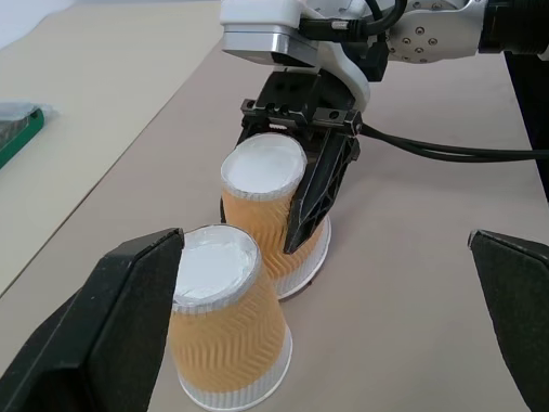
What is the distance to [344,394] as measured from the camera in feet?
0.748

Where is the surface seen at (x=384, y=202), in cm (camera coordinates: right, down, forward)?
(8.7, -0.3, 33.7)

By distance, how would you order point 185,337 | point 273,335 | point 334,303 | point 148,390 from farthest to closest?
point 334,303 → point 273,335 → point 185,337 → point 148,390

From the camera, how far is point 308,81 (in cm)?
26.3

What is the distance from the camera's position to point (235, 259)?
199 mm

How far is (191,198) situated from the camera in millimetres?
377

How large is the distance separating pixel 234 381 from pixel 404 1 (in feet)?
0.738

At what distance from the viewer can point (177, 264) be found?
100 mm

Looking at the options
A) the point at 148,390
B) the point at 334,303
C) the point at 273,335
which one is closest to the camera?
the point at 148,390

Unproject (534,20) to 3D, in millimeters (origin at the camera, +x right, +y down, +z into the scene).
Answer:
(161, -115, 260)

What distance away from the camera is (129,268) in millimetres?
75

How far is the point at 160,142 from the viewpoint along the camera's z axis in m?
0.459

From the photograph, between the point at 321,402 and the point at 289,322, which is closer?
the point at 321,402

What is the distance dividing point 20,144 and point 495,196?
0.487 meters

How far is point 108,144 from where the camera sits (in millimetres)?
471

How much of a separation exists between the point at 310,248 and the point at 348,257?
1.64 inches

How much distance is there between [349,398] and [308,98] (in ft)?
0.562

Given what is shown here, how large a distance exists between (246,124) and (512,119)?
0.272 m

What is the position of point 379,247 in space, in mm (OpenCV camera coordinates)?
(75, 29, 303)

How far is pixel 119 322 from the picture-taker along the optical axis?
67mm

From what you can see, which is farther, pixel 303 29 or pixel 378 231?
pixel 378 231

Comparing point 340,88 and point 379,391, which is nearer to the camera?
point 379,391

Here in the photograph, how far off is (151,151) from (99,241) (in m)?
0.128
